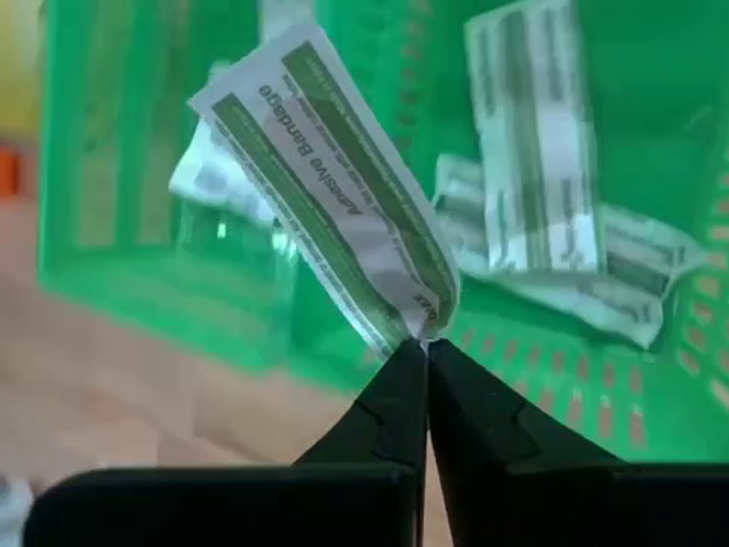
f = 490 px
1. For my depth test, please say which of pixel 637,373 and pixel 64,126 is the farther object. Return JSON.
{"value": "pixel 64,126"}
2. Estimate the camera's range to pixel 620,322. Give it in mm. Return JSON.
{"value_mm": 146}
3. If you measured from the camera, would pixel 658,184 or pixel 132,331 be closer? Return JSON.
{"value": "pixel 658,184"}
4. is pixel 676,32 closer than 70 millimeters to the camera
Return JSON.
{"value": false}
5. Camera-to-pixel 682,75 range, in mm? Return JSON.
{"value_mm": 135}
